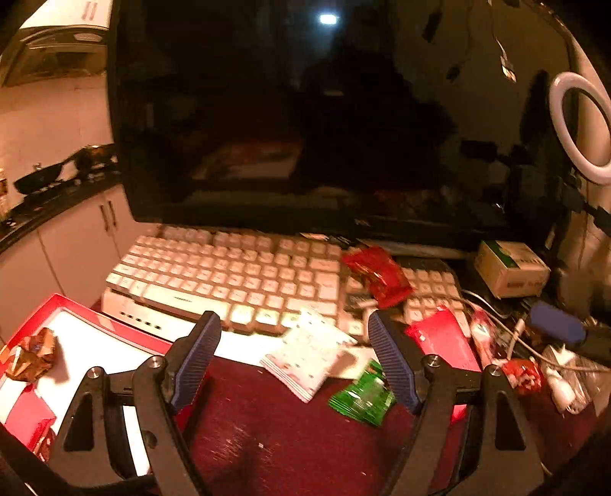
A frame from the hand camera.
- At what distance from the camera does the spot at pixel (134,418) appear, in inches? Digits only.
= 4.5
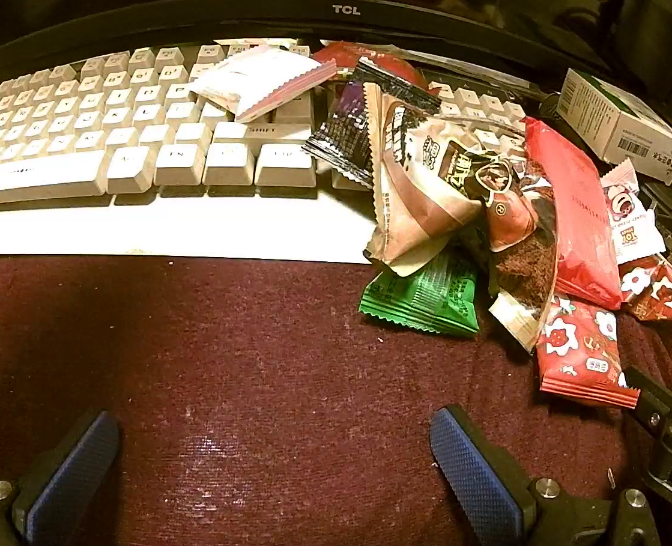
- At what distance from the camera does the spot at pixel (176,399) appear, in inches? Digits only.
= 4.2
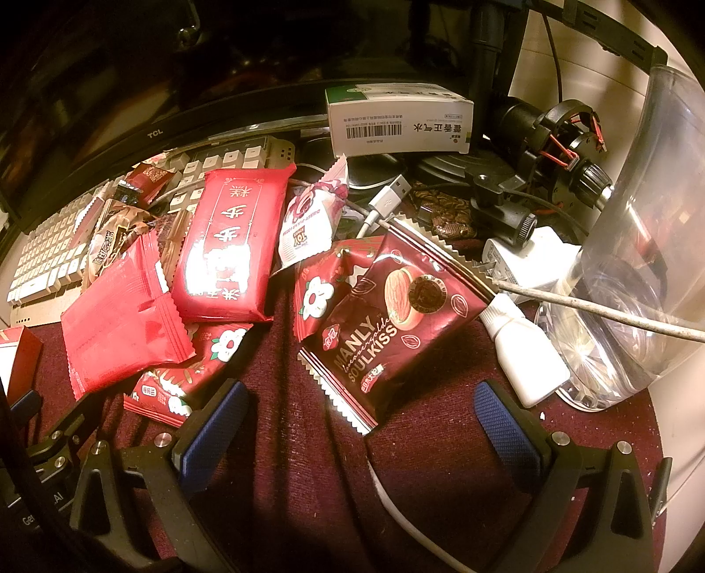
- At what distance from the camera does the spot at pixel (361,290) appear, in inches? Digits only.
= 3.9
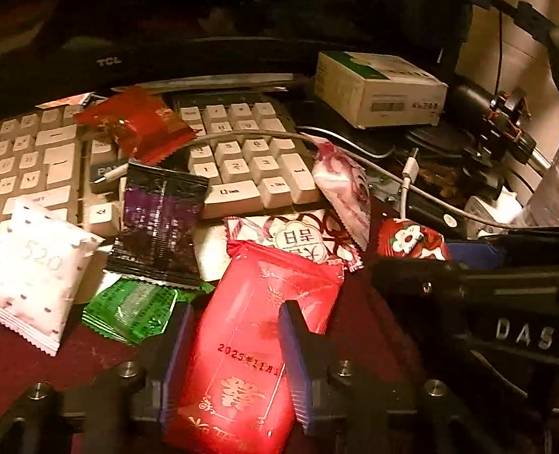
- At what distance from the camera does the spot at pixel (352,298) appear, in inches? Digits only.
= 6.3
